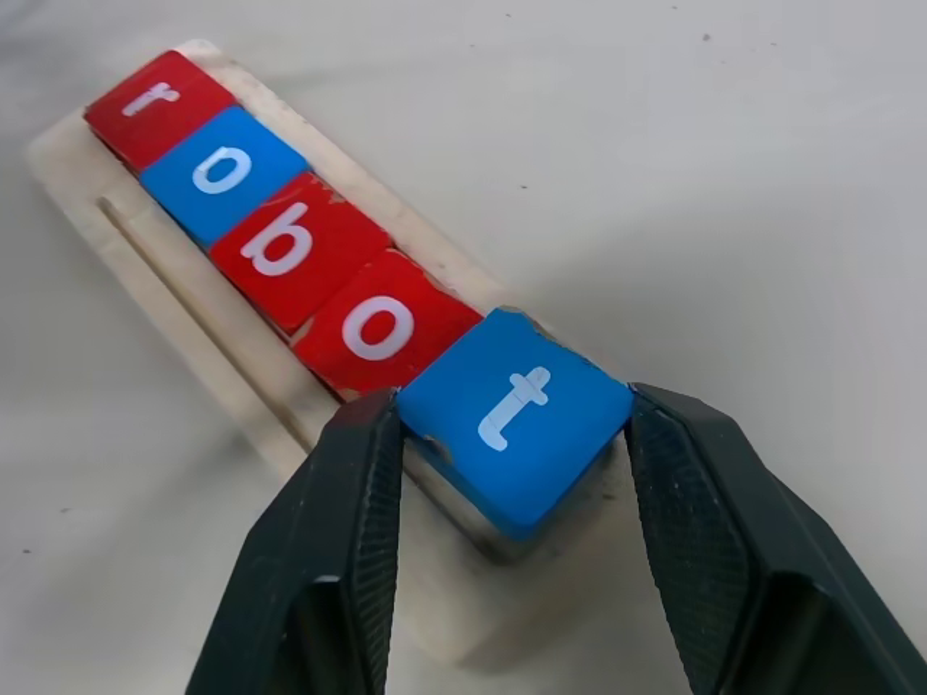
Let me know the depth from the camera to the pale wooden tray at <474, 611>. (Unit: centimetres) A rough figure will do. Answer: 10 centimetres
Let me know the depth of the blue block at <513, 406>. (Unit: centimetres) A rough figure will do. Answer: 10 centimetres
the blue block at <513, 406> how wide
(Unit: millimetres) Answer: 31 millimetres
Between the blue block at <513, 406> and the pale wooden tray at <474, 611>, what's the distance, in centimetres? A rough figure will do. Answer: 4 centimetres
